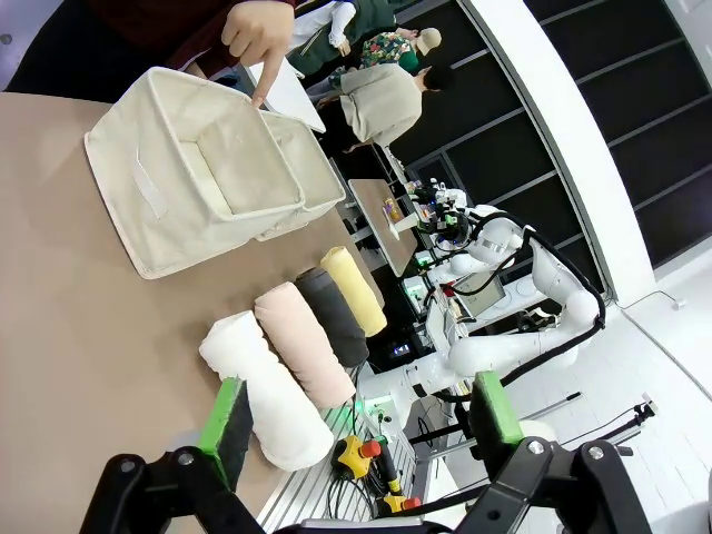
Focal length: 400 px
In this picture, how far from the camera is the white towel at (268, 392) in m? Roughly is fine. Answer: ~0.5 meters
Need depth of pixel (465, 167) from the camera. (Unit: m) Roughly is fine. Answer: ~4.4 meters
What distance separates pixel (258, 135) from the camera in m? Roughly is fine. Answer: ~0.6 meters
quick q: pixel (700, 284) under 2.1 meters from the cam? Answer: no
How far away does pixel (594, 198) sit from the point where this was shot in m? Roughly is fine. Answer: ~3.8 meters
